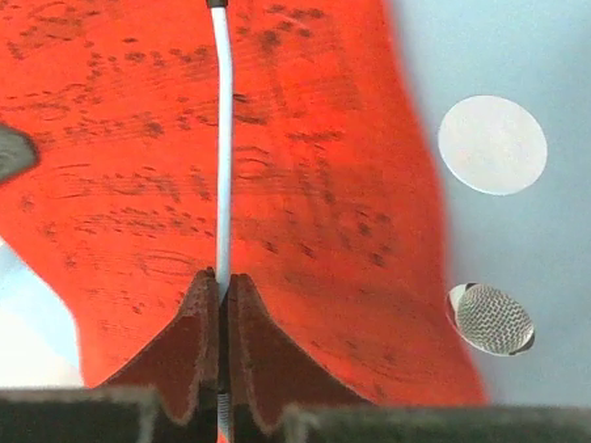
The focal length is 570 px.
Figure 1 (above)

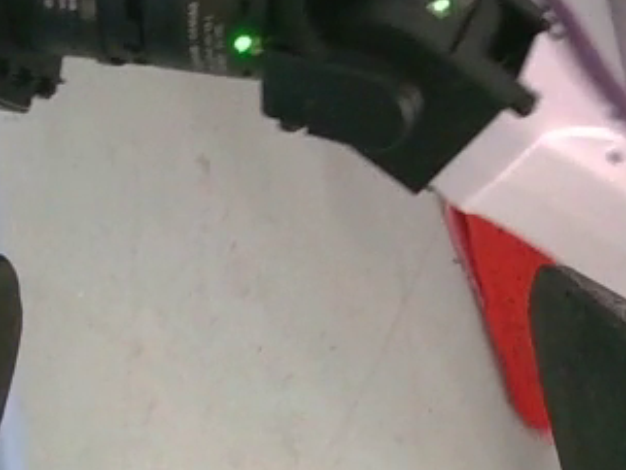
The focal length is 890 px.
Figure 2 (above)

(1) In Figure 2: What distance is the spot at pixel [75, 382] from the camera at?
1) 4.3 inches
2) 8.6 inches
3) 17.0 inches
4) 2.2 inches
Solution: 3)
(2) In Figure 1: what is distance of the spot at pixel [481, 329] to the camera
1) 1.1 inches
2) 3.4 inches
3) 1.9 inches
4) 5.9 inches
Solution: 4)
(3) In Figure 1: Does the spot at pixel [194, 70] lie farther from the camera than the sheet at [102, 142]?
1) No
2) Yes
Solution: 1)
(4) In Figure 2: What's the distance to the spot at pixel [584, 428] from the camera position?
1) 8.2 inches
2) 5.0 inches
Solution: 2)
